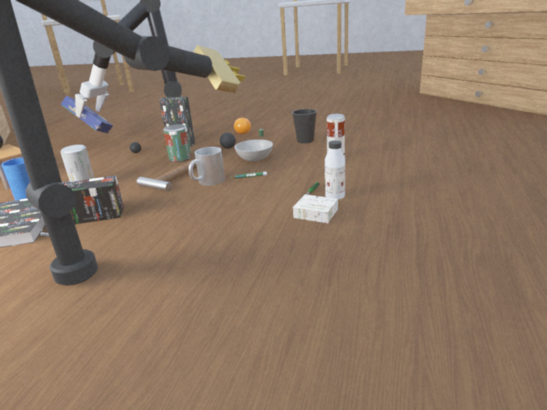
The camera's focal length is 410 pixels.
Prompt: Order the box at pixel (88, 116) and pixel (42, 183) by distance to the camera: which is closest?
Response: pixel (42, 183)

Prompt: Which is nearer to us in this shot, the ball at pixel (227, 140) or the bottle at pixel (335, 171)?
Response: the bottle

Prompt: For this image, determine the depth of the bowl at pixel (254, 147).
Response: 136.0 cm

Prompt: Let me know the depth of pixel (214, 149).
Response: 117.0 cm

Prompt: From where the camera is, is pixel (116, 18) the more distant one compared to pixel (212, 171)? True or false?
Response: true

Prompt: Going by depth from the camera, is pixel (122, 169) the nearer one relative to pixel (310, 201)? True or false?
Response: false

